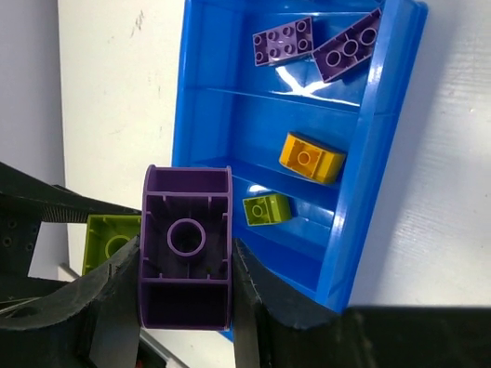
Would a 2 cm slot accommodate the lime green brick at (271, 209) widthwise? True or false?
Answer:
False.
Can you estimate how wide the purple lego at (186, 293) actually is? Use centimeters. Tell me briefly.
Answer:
About 3.2 cm across.
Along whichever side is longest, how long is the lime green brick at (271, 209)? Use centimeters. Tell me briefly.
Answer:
About 5.1 cm.
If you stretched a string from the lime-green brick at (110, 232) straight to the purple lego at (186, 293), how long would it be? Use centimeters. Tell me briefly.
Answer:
5.6 cm
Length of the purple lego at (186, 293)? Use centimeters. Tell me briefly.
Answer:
About 5.8 cm, I think.
